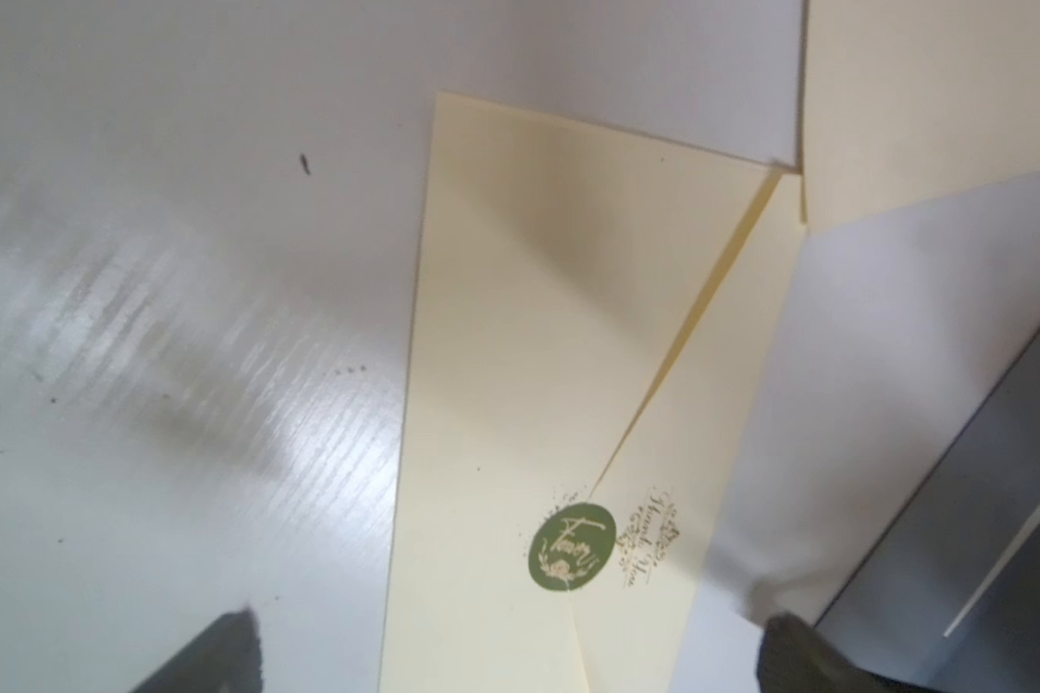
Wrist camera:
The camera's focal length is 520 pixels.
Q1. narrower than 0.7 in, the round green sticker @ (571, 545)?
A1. No

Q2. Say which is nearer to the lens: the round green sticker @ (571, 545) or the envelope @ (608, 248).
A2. envelope

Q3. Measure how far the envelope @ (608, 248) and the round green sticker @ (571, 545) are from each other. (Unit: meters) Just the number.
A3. 0.087

